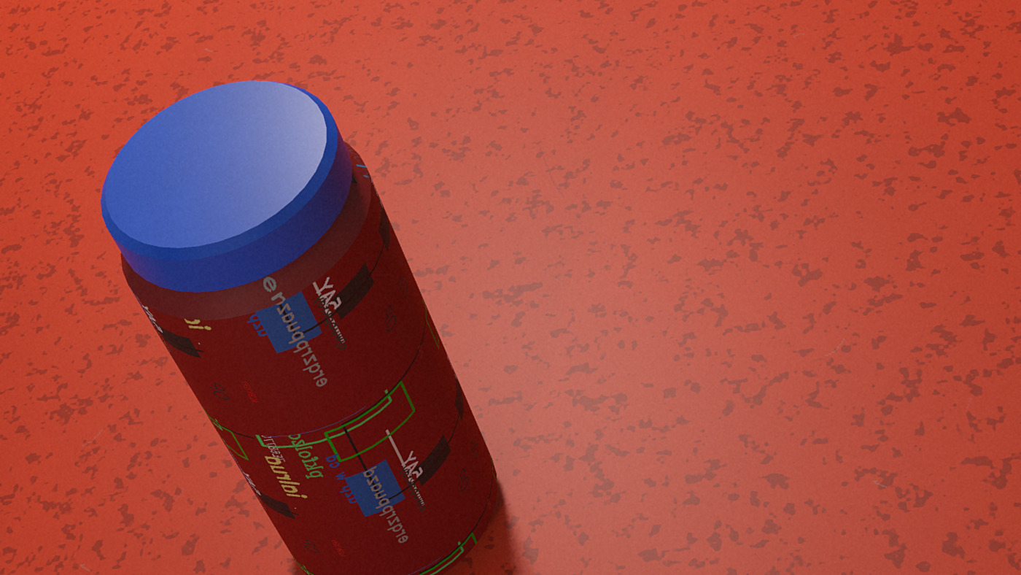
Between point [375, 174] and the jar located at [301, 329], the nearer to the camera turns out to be the jar located at [301, 329].
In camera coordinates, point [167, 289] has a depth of 0.423 m.
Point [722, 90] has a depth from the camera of 0.615 m.
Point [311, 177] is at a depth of 0.412 m.
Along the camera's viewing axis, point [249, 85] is 0.440 m out.
